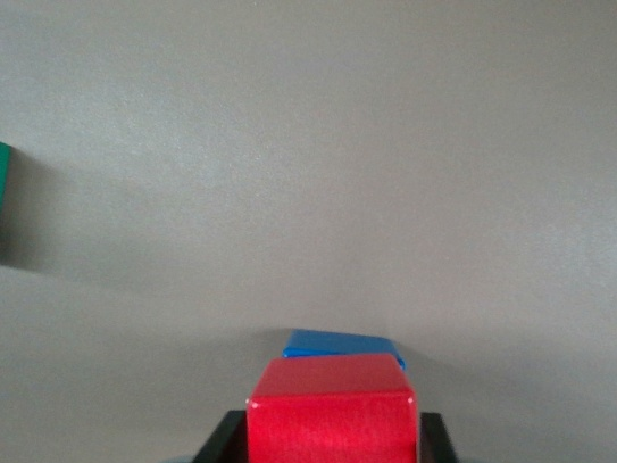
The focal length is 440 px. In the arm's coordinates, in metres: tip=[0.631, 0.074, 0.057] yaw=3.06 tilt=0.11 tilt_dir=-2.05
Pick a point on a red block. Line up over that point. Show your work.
Red block: pixel (331, 444)
Going straight down, the gripper lands at: (337, 435)
Error right in the picture: about -0.002 m
Error up in the picture: about 0.010 m (measured parallel to the ground, though from here the point appears below the landing spot)
Picture right, in the arm's axes = (cos(yaw), sin(yaw)) = (cos(3.06), sin(3.06)) = (-0.997, 0.082)
Picture up, in the arm's axes = (-sin(yaw), cos(yaw)) = (-0.082, -0.997)
Move = error right * picture right + error up * picture up = -0.002 * (-0.997, 0.082) + 0.010 * (-0.082, -0.997) = (0.001, -0.010) m
New position = tip + move = (0.631, 0.074) + (0.001, -0.010) = (0.632, 0.064) m
Distance to move = sqrt(0.001^2 + (-0.010)^2) = 0.010 m
Already lined up (within 0.02 m)? 0.010 < 0.02, so yes
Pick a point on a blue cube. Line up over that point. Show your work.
Blue cube: pixel (341, 341)
Going straight down, the gripper lands at: (337, 435)
Error right in the picture: about 0.002 m
Error up in the picture: about 0.027 m
Picture right, in the arm's axes = (cos(yaw), sin(yaw)) = (cos(3.06), sin(3.06)) = (-0.997, 0.082)
Picture up, in the arm's axes = (-sin(yaw), cos(yaw)) = (-0.082, -0.997)
Move = error right * picture right + error up * picture up = 0.002 * (-0.997, 0.082) + 0.027 * (-0.082, -0.997) = (-0.004, -0.027) m
New position = tip + move = (0.631, 0.074) + (-0.004, -0.027) = (0.627, 0.047) m
Distance to move = sqrt((-0.004)^2 + (-0.027)^2) = 0.027 m
Already lined up (within 0.02 m)? 0.027 >= 0.02, so no
